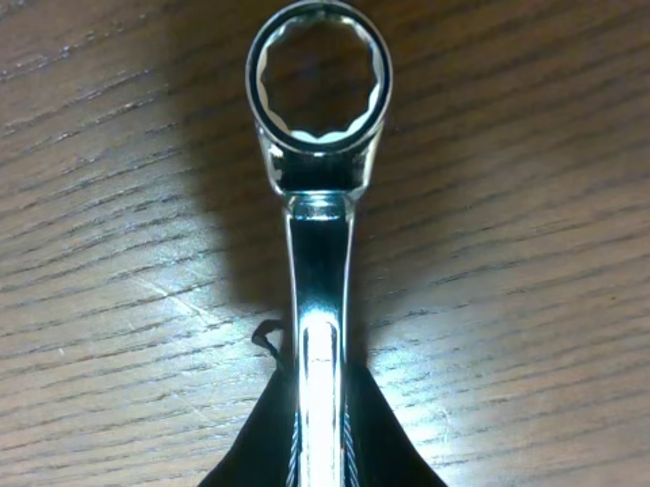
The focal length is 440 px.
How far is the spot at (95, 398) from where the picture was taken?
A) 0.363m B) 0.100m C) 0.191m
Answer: B
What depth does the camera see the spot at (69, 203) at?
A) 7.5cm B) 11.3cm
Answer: A
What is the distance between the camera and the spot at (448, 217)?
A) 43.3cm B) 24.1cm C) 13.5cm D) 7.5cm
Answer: D
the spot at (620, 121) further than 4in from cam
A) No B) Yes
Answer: A
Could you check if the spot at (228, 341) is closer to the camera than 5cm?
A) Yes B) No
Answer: B
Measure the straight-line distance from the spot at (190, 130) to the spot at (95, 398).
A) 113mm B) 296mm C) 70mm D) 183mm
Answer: C
